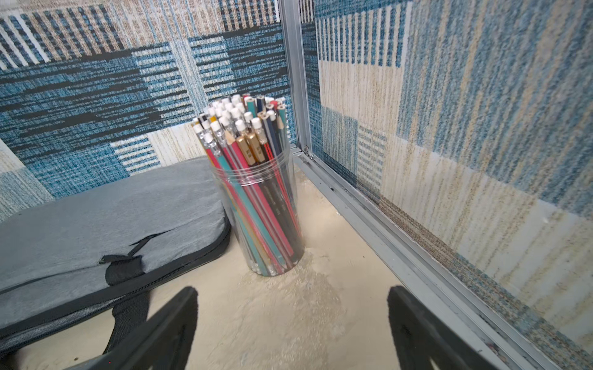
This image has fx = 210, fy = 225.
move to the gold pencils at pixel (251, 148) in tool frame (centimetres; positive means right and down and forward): -3.6, -3.4, 10.6
